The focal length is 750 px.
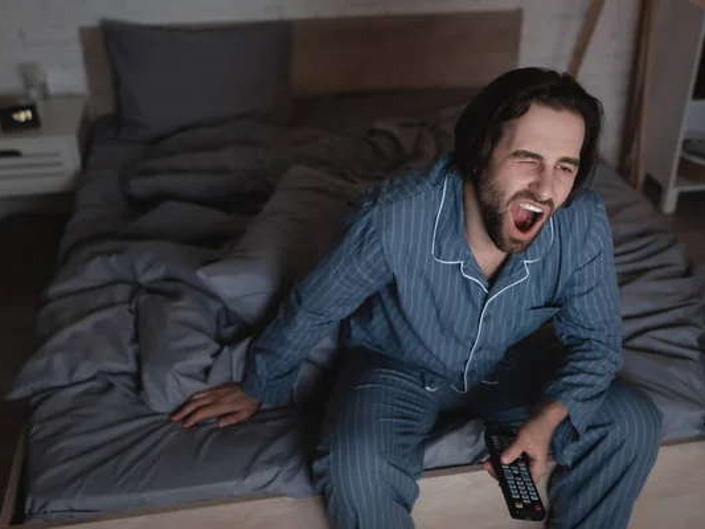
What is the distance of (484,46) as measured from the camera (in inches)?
111

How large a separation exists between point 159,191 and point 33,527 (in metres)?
1.02

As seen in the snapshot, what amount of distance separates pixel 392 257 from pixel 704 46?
6.53 ft

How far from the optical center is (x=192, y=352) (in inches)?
56.8

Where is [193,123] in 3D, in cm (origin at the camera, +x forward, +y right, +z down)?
(251, -53, -47)

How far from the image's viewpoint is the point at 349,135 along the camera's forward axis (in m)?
2.35

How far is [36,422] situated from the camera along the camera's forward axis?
4.72ft

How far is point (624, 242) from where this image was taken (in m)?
1.89

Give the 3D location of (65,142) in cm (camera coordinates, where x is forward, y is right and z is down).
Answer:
(237, -90, -38)

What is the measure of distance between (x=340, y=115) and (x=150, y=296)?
1.20 meters

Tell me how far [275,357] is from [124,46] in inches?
61.4

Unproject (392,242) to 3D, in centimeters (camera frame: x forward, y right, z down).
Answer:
(130, 7, -4)

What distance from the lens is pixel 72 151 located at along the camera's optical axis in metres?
2.39

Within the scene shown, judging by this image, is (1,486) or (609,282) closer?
(609,282)

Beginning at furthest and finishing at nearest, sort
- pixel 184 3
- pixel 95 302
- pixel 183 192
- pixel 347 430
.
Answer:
pixel 184 3
pixel 183 192
pixel 95 302
pixel 347 430

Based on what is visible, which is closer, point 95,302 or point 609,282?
point 609,282

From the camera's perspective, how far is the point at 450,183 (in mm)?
1301

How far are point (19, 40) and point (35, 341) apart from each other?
1.44m

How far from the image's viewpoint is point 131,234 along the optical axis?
1.86m

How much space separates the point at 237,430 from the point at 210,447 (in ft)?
0.22

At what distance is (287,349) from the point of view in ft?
4.50

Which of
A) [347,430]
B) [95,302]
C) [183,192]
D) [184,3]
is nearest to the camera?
[347,430]
